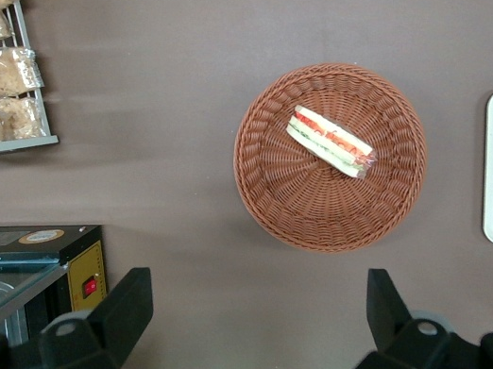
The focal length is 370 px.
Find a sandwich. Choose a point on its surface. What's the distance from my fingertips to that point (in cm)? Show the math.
Where the fingertips would meet: at (262, 274), depth ~ 16.3 cm
Sandwich: at (329, 142), depth ~ 51.2 cm
Forward = object depth - fingertip depth = 51.2 - 16.3 = 34.9 cm
Right of the fingertips ~ 6.7 cm
Down from the fingertips ~ -7.2 cm
Total distance = sqrt(forward**2 + right**2 + down**2) = sqrt(34.9**2 + 6.7**2 + (-7.2)**2) = 36.3 cm
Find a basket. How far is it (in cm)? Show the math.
Pixel: (297, 209)
Opposite edges: (233, 157), (425, 157)
Size in pixels = 425 - 233 = 192 px
True size ~ 29.2 cm
Distance from the camera = focal length * true size / size in pixels = 370 * 29.2 / 192 = 56.3 cm
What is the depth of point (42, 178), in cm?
62.8
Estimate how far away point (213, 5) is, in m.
0.581
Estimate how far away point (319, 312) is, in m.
0.655
